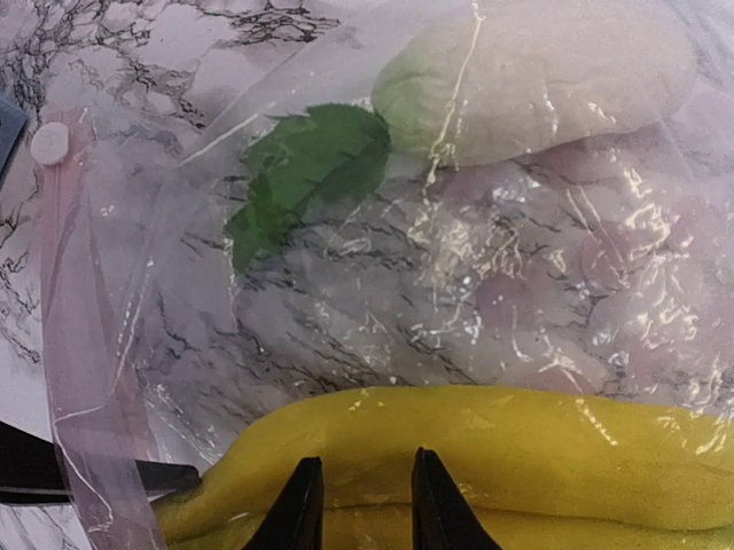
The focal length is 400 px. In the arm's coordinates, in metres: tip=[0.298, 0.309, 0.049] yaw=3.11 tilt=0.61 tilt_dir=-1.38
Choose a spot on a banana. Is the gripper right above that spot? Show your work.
Banana: pixel (529, 452)
Going straight down, the gripper lands at: (370, 461)
Gap right in the picture: about 0.045 m
Gap up in the picture: about 0.001 m
Picture right, in the arm's axes = (cos(yaw), sin(yaw)) = (cos(3.11), sin(3.11)) = (-1.000, 0.032)
Picture up, in the arm's axes = (-sin(yaw), cos(yaw)) = (-0.032, -1.000)
Move = gap right * picture right + gap up * picture up = 0.045 * (-1.000, 0.032) + 0.001 * (-0.032, -1.000) = (-0.045, 0.000) m
New position = tip + move = (0.298, 0.309) + (-0.045, 0.000) = (0.253, 0.309) m
Distance to move = sqrt((-0.045)^2 + 0.000^2) = 0.045 m
Lined up (within 0.02 m)? 0.045 >= 0.02, so no
